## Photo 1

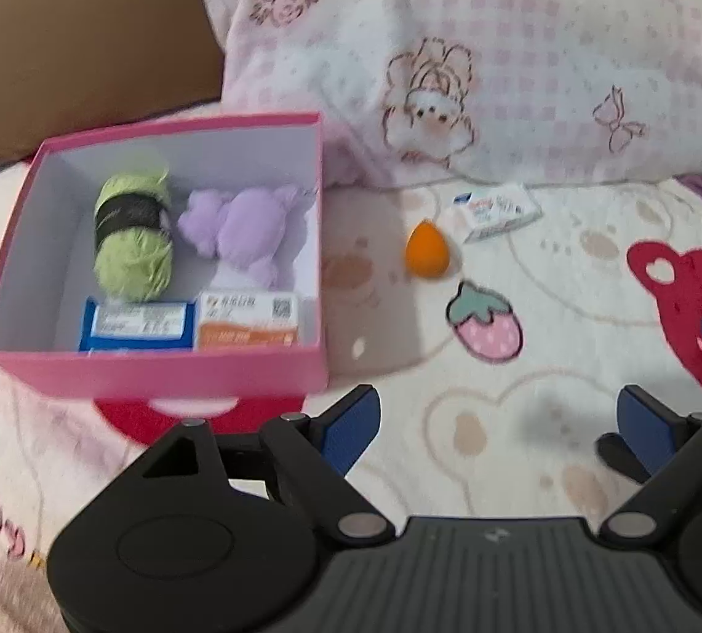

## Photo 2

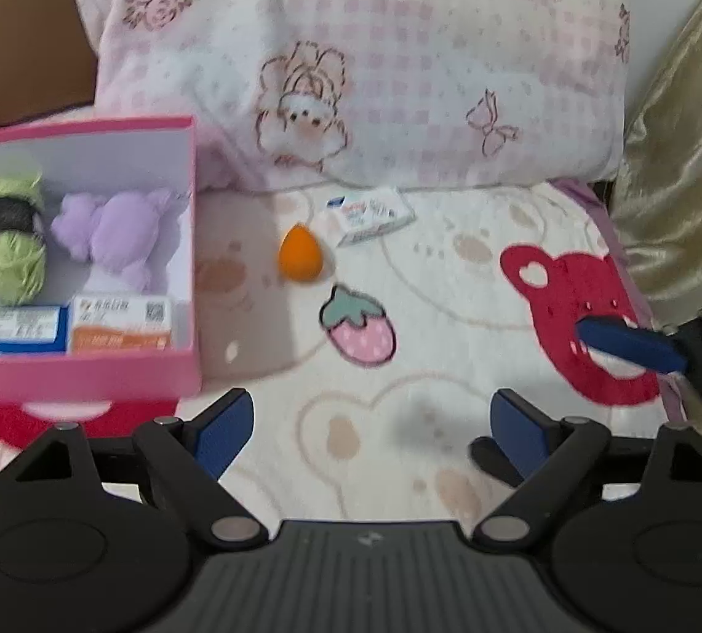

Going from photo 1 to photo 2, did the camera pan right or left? Right
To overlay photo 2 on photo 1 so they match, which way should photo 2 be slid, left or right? Right
